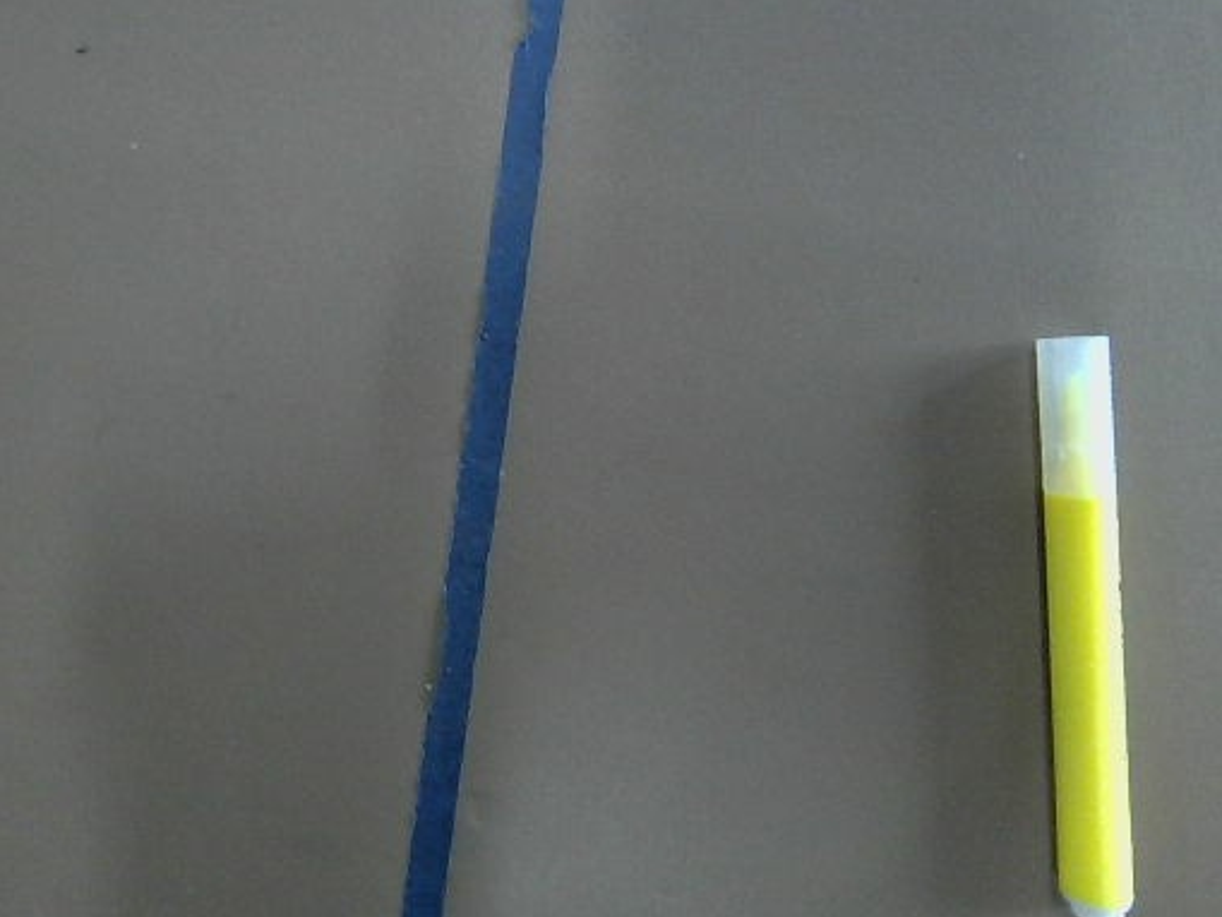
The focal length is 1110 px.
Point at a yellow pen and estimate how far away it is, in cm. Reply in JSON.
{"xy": [1083, 634], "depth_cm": 25.6}
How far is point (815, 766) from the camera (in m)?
0.264
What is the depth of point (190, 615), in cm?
27.0
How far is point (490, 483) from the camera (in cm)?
26.7
